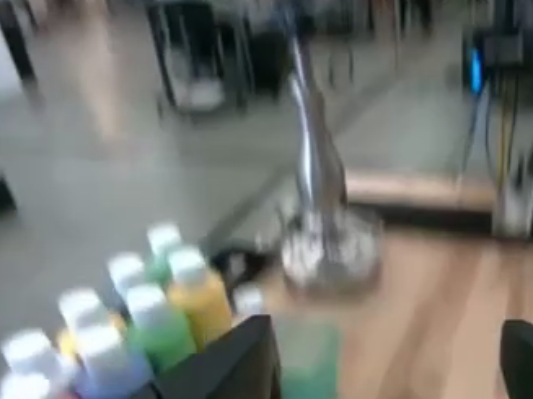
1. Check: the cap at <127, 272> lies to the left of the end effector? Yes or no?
yes
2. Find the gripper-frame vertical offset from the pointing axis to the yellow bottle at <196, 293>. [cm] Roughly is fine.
It's 13 cm down in the gripper's frame.
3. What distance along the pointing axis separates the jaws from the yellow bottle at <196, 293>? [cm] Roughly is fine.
About 30 cm.
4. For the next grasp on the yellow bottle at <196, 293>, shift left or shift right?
I'd say left.
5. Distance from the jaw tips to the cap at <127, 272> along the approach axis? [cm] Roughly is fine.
Looks like 30 cm.
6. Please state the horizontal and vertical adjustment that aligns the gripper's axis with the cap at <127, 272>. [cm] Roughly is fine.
Shift 18 cm left and 11 cm down.
